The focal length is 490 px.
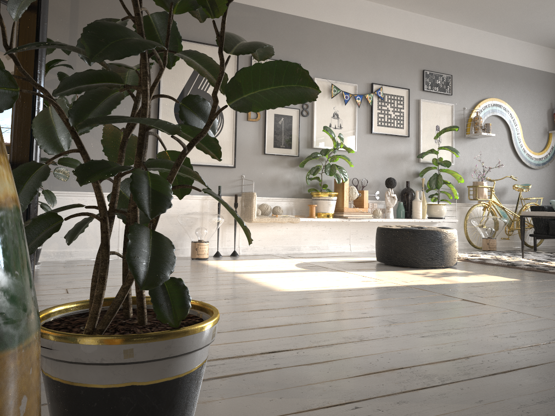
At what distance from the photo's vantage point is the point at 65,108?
121 cm

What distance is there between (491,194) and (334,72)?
105 inches

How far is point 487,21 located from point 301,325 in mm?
5729

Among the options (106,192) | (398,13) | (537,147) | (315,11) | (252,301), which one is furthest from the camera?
(537,147)

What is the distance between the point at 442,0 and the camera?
222 inches

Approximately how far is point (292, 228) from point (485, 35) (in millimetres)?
4008

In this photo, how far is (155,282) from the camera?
776mm

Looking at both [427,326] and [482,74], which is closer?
[427,326]

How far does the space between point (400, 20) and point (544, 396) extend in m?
5.43

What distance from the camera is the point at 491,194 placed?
20.7ft

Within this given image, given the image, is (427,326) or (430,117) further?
(430,117)

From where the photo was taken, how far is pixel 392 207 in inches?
222

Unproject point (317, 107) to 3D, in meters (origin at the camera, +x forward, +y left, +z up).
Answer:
(5.37, -0.44, 1.13)

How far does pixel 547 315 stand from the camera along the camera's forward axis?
8.01 feet

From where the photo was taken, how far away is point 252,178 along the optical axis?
506cm

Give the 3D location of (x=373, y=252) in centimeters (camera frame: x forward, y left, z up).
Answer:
(556, -109, -51)

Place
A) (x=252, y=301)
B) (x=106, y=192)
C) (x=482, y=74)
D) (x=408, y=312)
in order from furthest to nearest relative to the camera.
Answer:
(x=482, y=74)
(x=106, y=192)
(x=252, y=301)
(x=408, y=312)

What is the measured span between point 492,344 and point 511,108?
5.84 metres

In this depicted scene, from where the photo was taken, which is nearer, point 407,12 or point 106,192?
point 106,192

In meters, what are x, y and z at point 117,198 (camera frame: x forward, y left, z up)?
(1.00, 0.33, 0.02)

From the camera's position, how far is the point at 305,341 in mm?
1894

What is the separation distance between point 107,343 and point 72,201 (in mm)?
3801

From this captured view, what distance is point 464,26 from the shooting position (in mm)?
6432
